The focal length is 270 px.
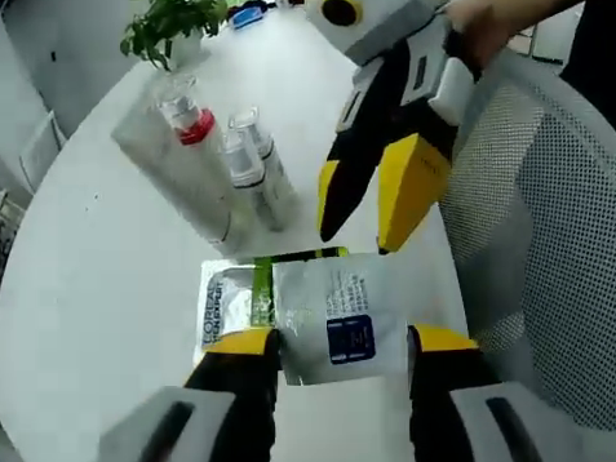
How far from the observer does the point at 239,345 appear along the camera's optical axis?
95 mm

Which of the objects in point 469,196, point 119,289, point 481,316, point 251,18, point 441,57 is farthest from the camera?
point 251,18

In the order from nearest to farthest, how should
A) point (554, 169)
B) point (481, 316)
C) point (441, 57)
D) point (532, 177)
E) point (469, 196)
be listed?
point (441, 57)
point (554, 169)
point (532, 177)
point (481, 316)
point (469, 196)

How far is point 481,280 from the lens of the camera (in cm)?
23.2

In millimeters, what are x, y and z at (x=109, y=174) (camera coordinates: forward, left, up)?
(472, 442, 108)

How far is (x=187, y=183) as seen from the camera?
0.211 m

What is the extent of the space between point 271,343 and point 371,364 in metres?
0.047

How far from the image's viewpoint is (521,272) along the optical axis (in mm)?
186

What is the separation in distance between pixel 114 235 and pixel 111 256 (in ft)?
0.129

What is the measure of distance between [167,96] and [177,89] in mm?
12

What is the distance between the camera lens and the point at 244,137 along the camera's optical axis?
8.07 inches

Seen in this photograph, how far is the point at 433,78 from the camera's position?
0.308 ft

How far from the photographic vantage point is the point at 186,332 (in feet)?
0.853

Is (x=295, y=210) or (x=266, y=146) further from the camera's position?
(x=295, y=210)

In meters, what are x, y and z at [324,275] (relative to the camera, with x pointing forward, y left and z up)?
(0.133, -0.008, -0.022)

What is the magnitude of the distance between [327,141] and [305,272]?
0.269m

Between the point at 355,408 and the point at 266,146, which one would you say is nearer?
the point at 355,408

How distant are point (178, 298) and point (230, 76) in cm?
53.3

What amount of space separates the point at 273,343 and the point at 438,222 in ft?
0.727

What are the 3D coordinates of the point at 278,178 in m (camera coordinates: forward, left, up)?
(0.266, 0.030, 0.051)

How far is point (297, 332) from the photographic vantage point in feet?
0.401

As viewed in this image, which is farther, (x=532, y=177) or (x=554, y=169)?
(x=532, y=177)

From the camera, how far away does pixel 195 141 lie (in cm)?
22.1
